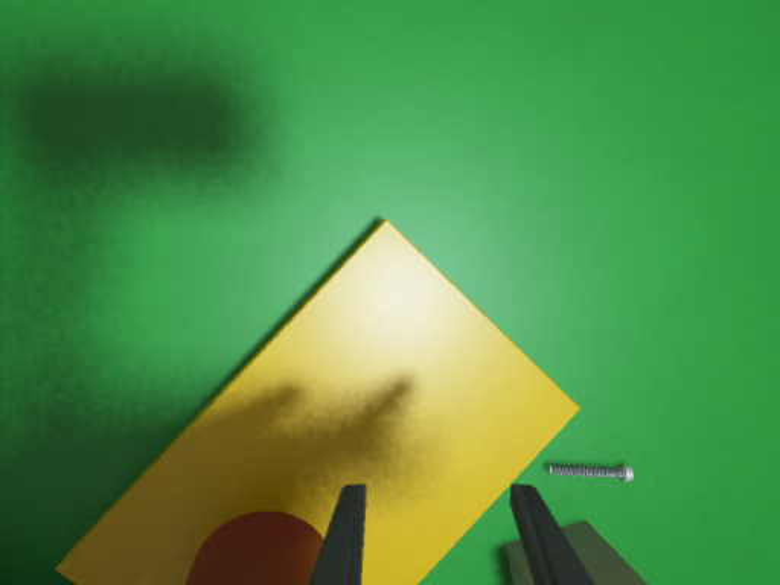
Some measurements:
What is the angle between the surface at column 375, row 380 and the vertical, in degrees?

90°

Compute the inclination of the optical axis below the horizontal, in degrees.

80°

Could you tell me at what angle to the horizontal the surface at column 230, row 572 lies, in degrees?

90°

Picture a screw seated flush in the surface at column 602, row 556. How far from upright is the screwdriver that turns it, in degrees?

90°

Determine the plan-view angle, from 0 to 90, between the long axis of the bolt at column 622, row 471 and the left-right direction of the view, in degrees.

6°

